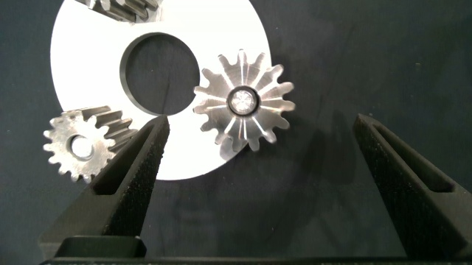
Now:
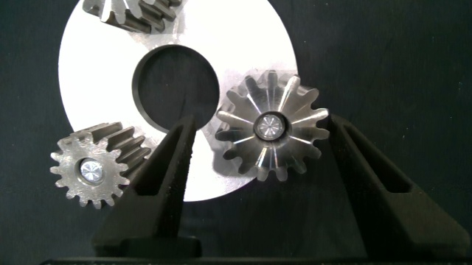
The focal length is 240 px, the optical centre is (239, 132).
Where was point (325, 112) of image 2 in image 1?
[290, 86]
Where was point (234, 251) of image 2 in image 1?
[218, 228]
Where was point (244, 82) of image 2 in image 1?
[217, 60]
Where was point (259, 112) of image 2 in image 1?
[232, 87]
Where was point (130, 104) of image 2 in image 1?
[118, 88]
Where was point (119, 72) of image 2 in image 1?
[107, 58]
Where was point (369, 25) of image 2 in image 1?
[334, 12]
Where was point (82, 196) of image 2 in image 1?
[73, 172]
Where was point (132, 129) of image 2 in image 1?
[120, 111]
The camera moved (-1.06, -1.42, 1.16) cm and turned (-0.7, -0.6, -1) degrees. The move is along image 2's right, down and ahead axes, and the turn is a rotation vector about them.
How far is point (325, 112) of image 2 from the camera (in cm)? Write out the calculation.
Match in image 1: (290, 86)
Lens distortion: small
With the camera's turn undone = (290, 86) rotated by (0.7, 0.6, 1) degrees = (294, 84)
Parallax in x = 294 - 325 = -31 px
Pixels from centre = 294 - 239 = 55 px
Depth = (focal length × move right - pixels from centre × move ahead) / parallax = (240 × (-1.06) - 55 × 1.16) / (-31) = (-254.4 - 63.8) / (-31) = -318.2 / (-31) = 10.3 cm
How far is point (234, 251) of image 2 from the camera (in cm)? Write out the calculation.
Match in image 1: (218, 228)
Lens distortion: small
With the camera's turn undone = (218, 228) rotated by (0.7, 0.6, 1) degrees = (219, 224)
Parallax in y = 224 - 251 = -27 px
Pixels from centre = 224 - 132 = 92 px
Depth = (focal length × move down - pixels from centre × move ahead) / parallax = (240 × (-1.42) - 92 × 1.16) / (-27) = (-340.8 - 106.72) / (-27) = -447.52 / (-27) = 16.6 cm
